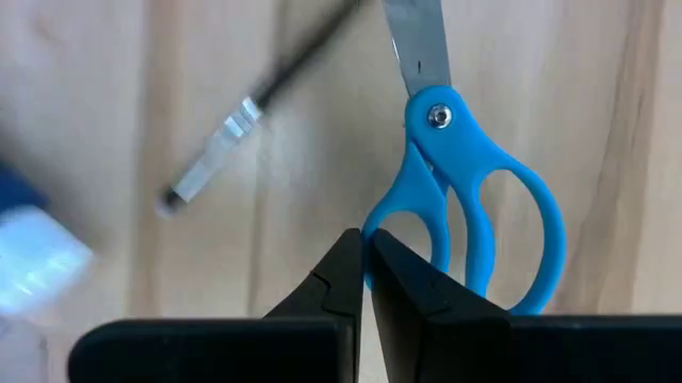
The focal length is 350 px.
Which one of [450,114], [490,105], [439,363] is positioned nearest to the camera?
[439,363]

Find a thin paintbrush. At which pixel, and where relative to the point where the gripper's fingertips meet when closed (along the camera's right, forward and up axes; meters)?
[250,111], offset (-0.041, 0.011, 0.046)

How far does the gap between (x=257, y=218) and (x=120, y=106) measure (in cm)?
6.1

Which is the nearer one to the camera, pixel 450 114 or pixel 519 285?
pixel 450 114

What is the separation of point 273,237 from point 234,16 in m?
0.078

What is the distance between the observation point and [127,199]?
4.84 inches

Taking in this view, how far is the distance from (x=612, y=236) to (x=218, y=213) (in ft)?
0.476

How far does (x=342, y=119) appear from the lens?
0.399ft

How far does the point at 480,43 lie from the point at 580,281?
9.6 cm

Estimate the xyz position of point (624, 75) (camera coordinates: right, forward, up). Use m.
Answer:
(0.101, 0.122, 0.041)

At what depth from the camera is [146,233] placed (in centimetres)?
12.5

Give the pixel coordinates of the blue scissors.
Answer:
(469,202)

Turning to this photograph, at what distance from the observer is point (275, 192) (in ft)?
0.407

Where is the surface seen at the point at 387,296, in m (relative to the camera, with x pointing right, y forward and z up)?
(0.012, 0.086, -0.026)

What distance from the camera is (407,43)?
101mm

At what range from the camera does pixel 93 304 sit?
12.7cm

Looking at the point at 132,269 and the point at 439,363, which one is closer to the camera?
the point at 439,363

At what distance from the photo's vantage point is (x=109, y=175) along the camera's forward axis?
12.2cm

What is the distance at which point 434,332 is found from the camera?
5.8 centimetres
